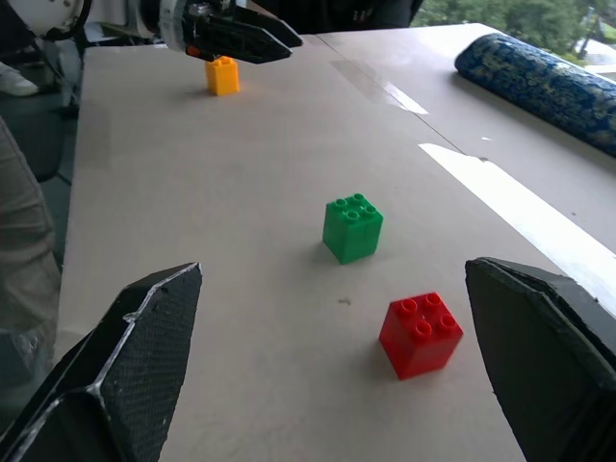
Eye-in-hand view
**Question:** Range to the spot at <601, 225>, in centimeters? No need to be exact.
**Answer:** 31 centimeters.

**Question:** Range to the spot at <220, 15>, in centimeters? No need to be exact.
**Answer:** 33 centimeters.

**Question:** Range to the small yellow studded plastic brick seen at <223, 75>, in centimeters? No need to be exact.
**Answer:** 46 centimeters.

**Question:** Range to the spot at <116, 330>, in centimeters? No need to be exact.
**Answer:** 7 centimeters.

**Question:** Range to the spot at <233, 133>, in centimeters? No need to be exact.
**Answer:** 41 centimeters.

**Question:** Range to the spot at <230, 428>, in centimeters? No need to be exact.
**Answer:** 19 centimeters.

